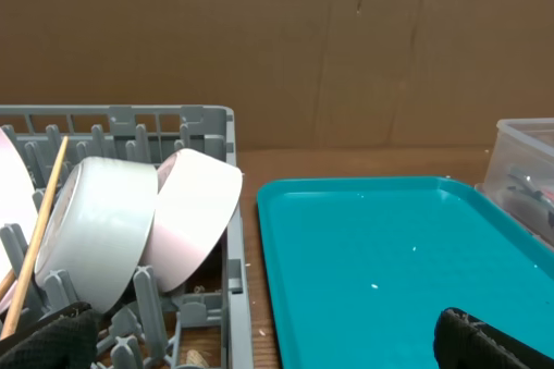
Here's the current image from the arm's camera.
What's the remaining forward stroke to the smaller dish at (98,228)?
0.118 metres forward.
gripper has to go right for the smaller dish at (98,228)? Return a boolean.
false
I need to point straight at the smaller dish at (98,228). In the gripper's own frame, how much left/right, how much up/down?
0.105 metres left, 0.042 metres down.
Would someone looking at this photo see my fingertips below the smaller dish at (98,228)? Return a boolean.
True.
